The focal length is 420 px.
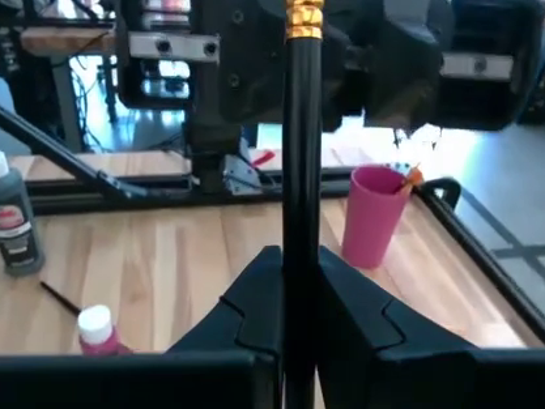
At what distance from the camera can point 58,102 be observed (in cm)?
164.7

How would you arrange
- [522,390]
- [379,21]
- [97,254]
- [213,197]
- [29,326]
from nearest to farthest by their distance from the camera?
[522,390] < [379,21] < [29,326] < [97,254] < [213,197]

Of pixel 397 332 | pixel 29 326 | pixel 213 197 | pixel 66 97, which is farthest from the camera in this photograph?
pixel 66 97

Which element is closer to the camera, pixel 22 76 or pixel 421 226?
pixel 421 226

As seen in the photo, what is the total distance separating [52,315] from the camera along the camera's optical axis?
486 millimetres

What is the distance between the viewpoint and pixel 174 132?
8.223ft

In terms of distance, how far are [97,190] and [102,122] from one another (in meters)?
2.14

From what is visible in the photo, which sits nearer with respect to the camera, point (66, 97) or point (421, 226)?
point (421, 226)

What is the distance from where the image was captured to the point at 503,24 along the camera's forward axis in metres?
0.19

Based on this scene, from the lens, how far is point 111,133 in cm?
244.0

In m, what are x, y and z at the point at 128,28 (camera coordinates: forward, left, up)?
(0.175, 0.060, 0.074)

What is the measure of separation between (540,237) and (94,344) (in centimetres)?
225.4

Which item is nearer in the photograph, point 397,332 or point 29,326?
point 397,332

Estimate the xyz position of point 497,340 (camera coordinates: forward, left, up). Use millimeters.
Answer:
(509, -265, -160)

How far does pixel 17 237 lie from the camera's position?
49.5 centimetres

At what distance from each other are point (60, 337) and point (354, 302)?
48.0cm

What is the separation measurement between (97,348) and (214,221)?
0.996 feet

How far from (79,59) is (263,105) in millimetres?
1601

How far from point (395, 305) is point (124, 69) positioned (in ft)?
0.51

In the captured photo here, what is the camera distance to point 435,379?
0.04 meters

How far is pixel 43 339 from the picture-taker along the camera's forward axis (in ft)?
1.51

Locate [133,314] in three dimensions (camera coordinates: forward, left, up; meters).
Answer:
(0.499, 0.163, -0.129)

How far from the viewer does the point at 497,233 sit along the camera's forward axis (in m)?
2.10
